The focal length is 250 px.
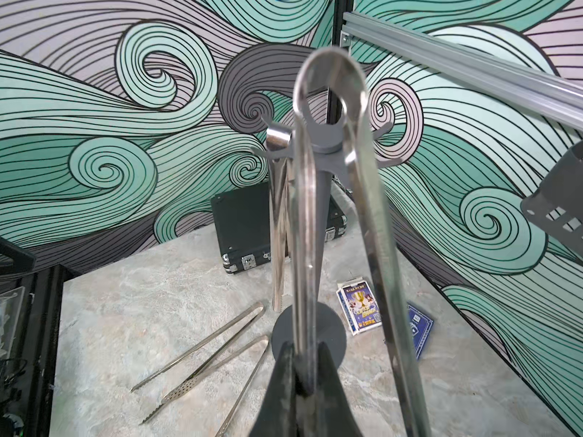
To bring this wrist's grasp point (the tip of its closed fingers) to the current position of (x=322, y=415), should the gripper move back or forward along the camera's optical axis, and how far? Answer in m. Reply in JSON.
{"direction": "back", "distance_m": 0.031}

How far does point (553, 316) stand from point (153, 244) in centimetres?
85.3

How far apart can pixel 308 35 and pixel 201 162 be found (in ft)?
1.222

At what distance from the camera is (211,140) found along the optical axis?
0.597m

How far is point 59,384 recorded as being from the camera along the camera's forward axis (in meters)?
0.451

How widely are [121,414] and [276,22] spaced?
73.3 centimetres

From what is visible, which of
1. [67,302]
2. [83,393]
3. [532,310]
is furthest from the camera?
[67,302]

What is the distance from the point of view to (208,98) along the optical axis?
0.540 m

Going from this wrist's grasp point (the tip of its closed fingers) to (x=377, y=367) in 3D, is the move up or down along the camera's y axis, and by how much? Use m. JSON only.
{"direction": "down", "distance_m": 0.206}

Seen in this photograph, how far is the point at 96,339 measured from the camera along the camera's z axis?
49.8 centimetres

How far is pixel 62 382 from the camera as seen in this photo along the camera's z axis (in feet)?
1.483

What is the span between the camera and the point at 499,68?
0.311m

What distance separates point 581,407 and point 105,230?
3.167 feet

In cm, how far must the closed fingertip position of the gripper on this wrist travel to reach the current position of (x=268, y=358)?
41.7

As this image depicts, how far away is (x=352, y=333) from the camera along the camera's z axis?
0.483 meters

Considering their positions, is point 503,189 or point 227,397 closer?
point 503,189

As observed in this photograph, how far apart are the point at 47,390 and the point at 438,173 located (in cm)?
79.7

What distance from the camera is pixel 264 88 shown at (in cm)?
58.2

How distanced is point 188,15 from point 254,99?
18.7cm

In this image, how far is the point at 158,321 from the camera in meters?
0.516

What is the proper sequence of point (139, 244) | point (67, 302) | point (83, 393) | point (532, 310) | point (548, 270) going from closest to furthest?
point (548, 270) → point (532, 310) → point (83, 393) → point (67, 302) → point (139, 244)

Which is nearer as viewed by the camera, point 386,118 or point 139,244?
point 386,118

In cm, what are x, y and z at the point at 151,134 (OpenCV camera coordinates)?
(-29.3, -16.5, 52.8)

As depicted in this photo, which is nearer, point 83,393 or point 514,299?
point 514,299

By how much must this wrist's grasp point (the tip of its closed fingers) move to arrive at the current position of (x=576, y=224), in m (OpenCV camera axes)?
(0.234, -0.045, 0.098)

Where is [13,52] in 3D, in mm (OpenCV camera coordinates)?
(-410, -228, 379)

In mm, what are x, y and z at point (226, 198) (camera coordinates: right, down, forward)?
(-170, -49, 654)
